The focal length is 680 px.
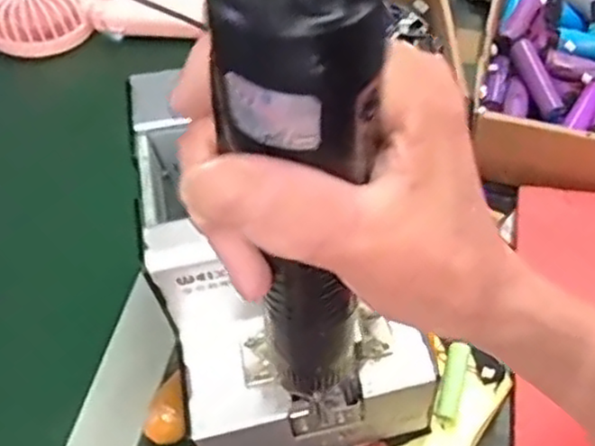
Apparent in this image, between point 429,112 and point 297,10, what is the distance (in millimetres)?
62

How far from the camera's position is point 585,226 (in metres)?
0.458

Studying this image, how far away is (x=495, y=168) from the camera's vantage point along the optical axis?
1.617ft

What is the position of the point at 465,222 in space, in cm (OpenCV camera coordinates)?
(5.2, 0.0, 20.3)

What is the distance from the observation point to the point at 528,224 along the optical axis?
1.522ft

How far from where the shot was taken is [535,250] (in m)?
0.466

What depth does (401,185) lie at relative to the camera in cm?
19.1

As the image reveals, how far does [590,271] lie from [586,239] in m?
0.024

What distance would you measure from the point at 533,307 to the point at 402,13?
1.329 ft

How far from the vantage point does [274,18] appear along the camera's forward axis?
14.5 centimetres

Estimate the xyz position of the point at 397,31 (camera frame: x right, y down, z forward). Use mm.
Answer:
(86, -160, 575)

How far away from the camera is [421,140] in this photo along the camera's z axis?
194 mm

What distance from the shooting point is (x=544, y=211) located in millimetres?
461

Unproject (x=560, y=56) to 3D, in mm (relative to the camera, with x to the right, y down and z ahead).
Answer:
(202, -128, 504)

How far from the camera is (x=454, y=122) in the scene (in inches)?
7.80
